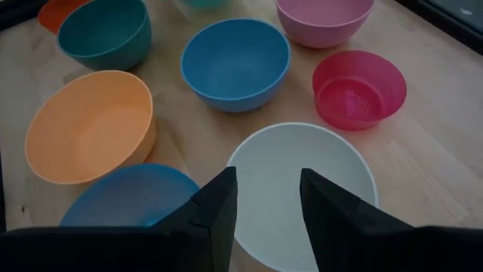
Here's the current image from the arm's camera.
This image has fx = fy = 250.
Operator: Is it true that the pink bowl at (358, 80) is anywhere but the left half of the image?
A: yes B: no
Robot: A
Operator: Which side edge, right or left, would the small orange bowl at (91, 134) leave the frame through if it took the shortest horizontal path out?
A: right B: left
Robot: B
